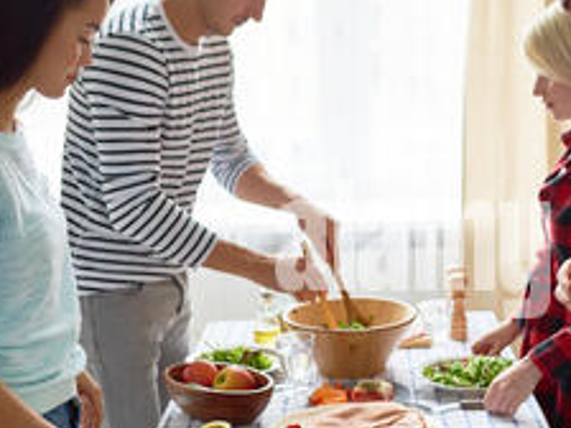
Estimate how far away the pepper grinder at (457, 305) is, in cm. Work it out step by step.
Opposite edges: (457, 267), (459, 343)
Actual size ~ 18.4 cm
Apparent size = sqrt((459 - 457)**2 + (343 - 267)**2) = 76 px
Focal length ~ 1000 px
Distance = focal length * actual size / apparent size = 1000 * 18.4 / 76 = 242.1 cm
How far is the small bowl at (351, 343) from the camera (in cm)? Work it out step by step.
Opposite edges: (287, 327), (415, 310)
Actual size ~ 25.6 cm
Apparent size = sqrt((415 - 287)**2 + (327 - 310)**2) = 129 px
Distance = focal length * actual size / apparent size = 1000 * 25.6 / 129 = 198.4 cm
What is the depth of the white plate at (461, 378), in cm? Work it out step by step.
Opposite edges: (423, 366), (509, 366)
Actual size ~ 16.9 cm
Apparent size = 509 - 423 = 86 px
Distance = focal length * actual size / apparent size = 1000 * 16.9 / 86 = 196.5 cm
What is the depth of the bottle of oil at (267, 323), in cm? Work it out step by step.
Opposite edges: (273, 292), (264, 346)
Actual size ~ 13.1 cm
Apparent size = sqrt((273 - 264)**2 + (346 - 292)**2) = 55 px
Distance = focal length * actual size / apparent size = 1000 * 13.1 / 55 = 238.2 cm
